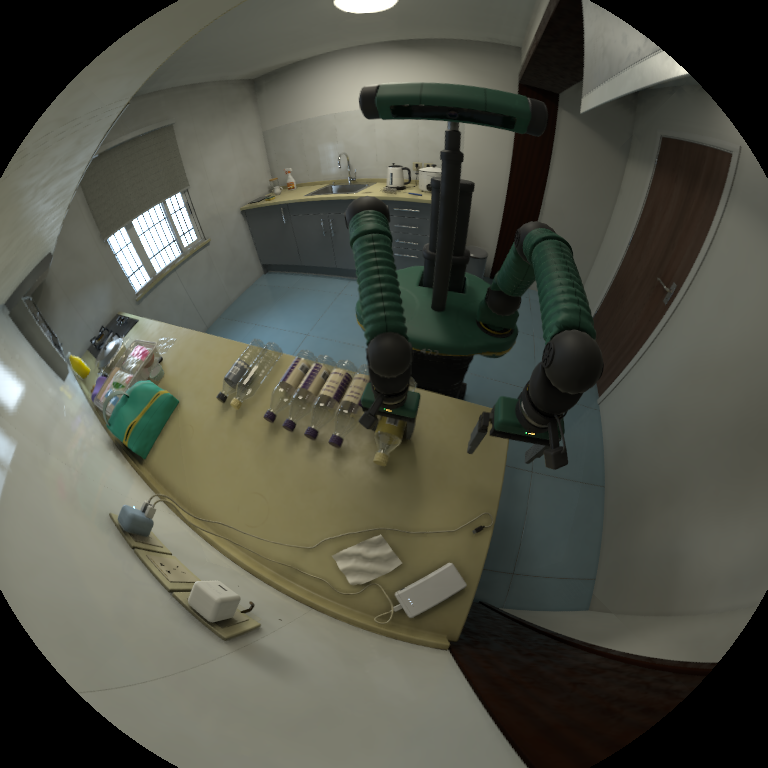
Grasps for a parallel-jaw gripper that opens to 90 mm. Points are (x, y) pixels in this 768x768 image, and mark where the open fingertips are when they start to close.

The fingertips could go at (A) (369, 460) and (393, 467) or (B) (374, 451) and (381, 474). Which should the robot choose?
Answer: A

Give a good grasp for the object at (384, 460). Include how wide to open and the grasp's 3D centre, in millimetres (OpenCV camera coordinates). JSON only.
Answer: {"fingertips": [[366, 458], [396, 465]], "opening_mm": 70, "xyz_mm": [-6, 176, 575]}

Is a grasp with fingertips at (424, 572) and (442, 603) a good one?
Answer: Yes

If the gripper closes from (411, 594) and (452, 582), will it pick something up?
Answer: No

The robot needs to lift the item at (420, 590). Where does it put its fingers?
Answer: [[416, 575], [436, 607]]

